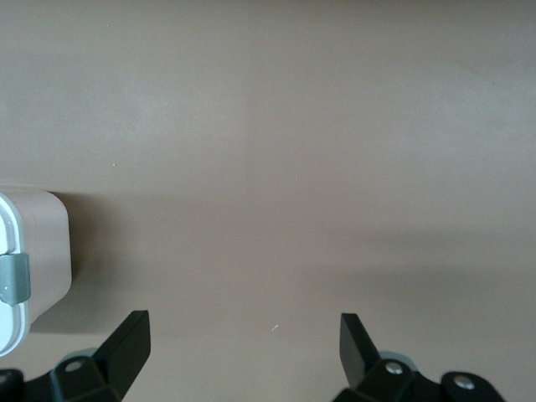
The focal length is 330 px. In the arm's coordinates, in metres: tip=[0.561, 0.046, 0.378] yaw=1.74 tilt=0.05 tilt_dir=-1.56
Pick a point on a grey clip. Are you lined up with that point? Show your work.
Grey clip: pixel (15, 289)
Spot straight below the gripper: (273, 213)
Gap right in the image ~ -0.326 m
Gap up in the image ~ -0.075 m
Image right, in the arm's axes = (cos(yaw), sin(yaw)) = (cos(1.74), sin(1.74)) = (-0.168, 0.986)
Image up, in the arm's axes = (-sin(yaw), cos(yaw)) = (-0.986, -0.168)
Move = gap right * image right + gap up * image up = -0.326 * (-0.168, 0.986) + (-0.075) * (-0.986, -0.168) = (0.129, -0.309) m
Target = tip + move = (0.561, 0.046) + (0.129, -0.309) = (0.690, -0.263) m
Length of the move = sqrt(0.129**2 + (-0.309)**2) = 0.335 m
Lined up (within 0.02 m)? 0.335 >= 0.02, so no
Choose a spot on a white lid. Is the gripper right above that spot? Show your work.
White lid: pixel (13, 316)
Spot straight below the gripper: (273, 213)
Gap right in the image ~ -0.338 m
Gap up in the image ~ -0.116 m
Image right, in the arm's axes = (cos(yaw), sin(yaw)) = (cos(1.74), sin(1.74)) = (-0.168, 0.986)
Image up, in the arm's axes = (-sin(yaw), cos(yaw)) = (-0.986, -0.168)
Move = gap right * image right + gap up * image up = -0.338 * (-0.168, 0.986) + (-0.116) * (-0.986, -0.168) = (0.171, -0.314) m
Target = tip + move = (0.561, 0.046) + (0.171, -0.314) = (0.732, -0.268) m
Length of the move = sqrt(0.171**2 + (-0.314)**2) = 0.358 m
Lined up (within 0.02 m)? 0.358 >= 0.02, so no
